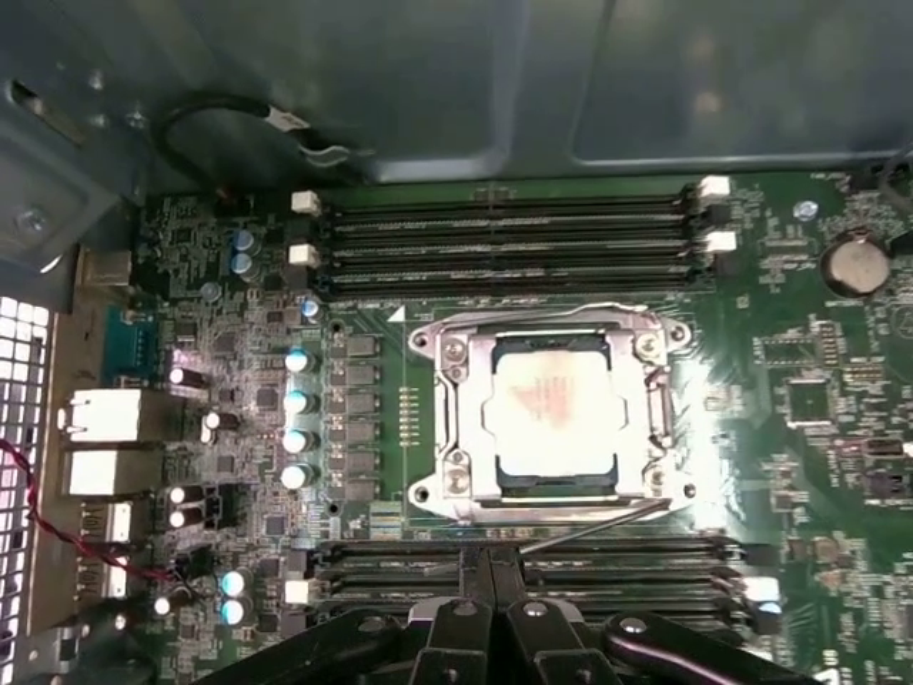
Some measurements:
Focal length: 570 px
[request] In which direction, leftward or rightward from the camera, would a sideways sweep of the metal-framed socket @ column 454, row 428 bring it into contact with the round coin battery @ column 853, row 263?
Options: rightward | leftward
[reply] rightward
[request] Hauling the round coin battery @ column 853, row 263 over to the metal-framed socket @ column 454, row 428, which side of the round coin battery @ column 853, row 263 is the trailing side, right or left?
Options: right | left
[reply] right
[request] A horizontal line sweeps down the photo from the top edge. Which of the round coin battery @ column 853, row 263 or the cpu @ column 554, row 413 does it touch first?
Options: the cpu | the round coin battery
[reply] the round coin battery
[request] Reading the picture as a north-up map, is the round coin battery @ column 853, row 263 further south than the metal-framed socket @ column 454, row 428?
Options: yes | no
[reply] no
